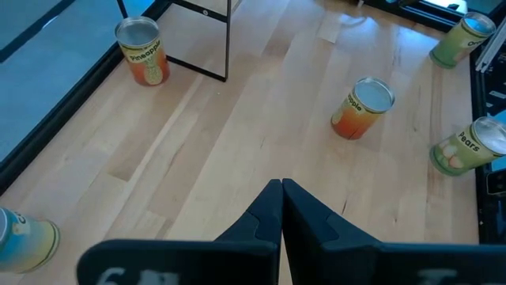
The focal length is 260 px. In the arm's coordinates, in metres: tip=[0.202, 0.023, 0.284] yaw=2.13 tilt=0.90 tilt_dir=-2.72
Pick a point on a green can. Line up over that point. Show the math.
Green can: pixel (475, 146)
Spot straight below the gripper: (227, 264)
Offset right in the picture ≈ 0.373 m
Offset up in the picture ≈ 0.163 m
Picture right, in the arm's axes = (cos(yaw), sin(yaw)) = (cos(2.13), sin(2.13)) = (-0.531, 0.848)
Picture up, in the arm's axes = (-sin(yaw), cos(yaw)) = (-0.848, -0.531)
Move = offset right × picture right + offset up × picture up = 0.373 × (-0.531, 0.848) + 0.163 × (-0.848, -0.531) = (-0.336, 0.230) m
Target = tip + move = (0.202, 0.023) + (-0.336, 0.230) = (-0.134, 0.253) m
Length of the move = √((-0.336)² + 0.230²) = 0.407 m
Already lined up (within 0.02 m)? 0.407 ≥ 0.02, so no
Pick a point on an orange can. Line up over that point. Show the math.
Orange can: pixel (369, 100)
Spot straight below the gripper: (227, 264)
Offset right in the picture ≈ 0.201 m
Offset up in the picture ≈ 0.226 m
Picture right, in the arm's axes = (cos(yaw), sin(yaw)) = (cos(2.13), sin(2.13)) = (-0.531, 0.848)
Picture up, in the arm's axes = (-sin(yaw), cos(yaw)) = (-0.848, -0.531)
Move = offset right × picture right + offset up × picture up = 0.201 × (-0.531, 0.848) + 0.226 × (-0.848, -0.531) = (-0.298, 0.050) m
Target = tip + move = (0.202, 0.023) + (-0.298, 0.050) = (-0.096, 0.073) m
Length of the move = √((-0.298)² + 0.050²) = 0.302 m
Already lined up (within 0.02 m)? 0.302 ≥ 0.02, so no
